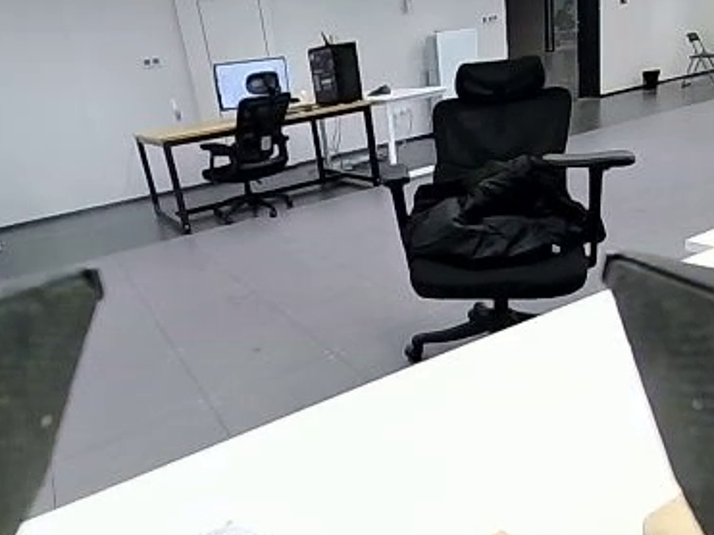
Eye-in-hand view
**Question:** Camera-wise, the surface at 699,514 or the surface at 56,528, which is closer?
**Answer:** surface at 699,514

**Question:** At what distance from the camera does the surface at 220,485 appear, in mm?
**Answer:** 452

**Question:** quick q: the surface at 678,266 farther from cam than the surface at 495,449?
**Answer:** No

**Question:** What depth would a depth sensor at the camera report for the surface at 591,393, in mm?
**Answer:** 533

**Question:** Say how far the surface at 678,266 is from the surface at 591,393. (Unit: mm)
**Answer:** 492

**Question:** At what distance from the camera does the surface at 680,458 appear, in mm?
**Answer:** 81

**Question:** Distance of the surface at 699,514 relative to the surface at 220,485, in mm?
**Answer:** 427

